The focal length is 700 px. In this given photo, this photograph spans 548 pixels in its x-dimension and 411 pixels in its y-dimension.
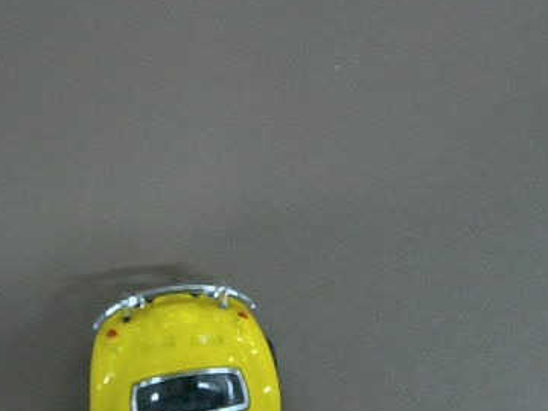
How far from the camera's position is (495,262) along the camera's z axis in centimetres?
20.7

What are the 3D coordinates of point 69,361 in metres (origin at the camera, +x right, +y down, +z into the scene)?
(-0.054, 0.041, 0.182)

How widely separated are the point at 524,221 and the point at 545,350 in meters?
0.037

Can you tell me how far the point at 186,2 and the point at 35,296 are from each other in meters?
0.093

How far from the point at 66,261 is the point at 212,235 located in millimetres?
40

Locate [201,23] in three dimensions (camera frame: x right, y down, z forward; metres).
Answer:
(-0.021, -0.053, 0.201)

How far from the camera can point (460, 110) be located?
212mm

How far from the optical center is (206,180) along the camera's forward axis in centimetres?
19.8

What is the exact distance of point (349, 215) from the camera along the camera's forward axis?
0.662 ft

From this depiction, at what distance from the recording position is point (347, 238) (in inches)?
7.87

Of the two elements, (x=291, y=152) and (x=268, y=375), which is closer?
(x=268, y=375)

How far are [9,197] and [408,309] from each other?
11.5 centimetres

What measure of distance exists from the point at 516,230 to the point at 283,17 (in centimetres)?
9.1

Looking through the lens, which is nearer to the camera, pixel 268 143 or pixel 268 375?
pixel 268 375

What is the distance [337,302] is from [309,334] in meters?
0.012

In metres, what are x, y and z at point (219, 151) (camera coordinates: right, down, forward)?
(-0.015, -0.015, 0.200)

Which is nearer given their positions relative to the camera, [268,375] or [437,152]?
[268,375]

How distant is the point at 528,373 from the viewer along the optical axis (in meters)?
0.206

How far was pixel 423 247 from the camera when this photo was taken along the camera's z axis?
0.668 feet

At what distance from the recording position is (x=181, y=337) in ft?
0.487

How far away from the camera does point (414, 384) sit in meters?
0.199
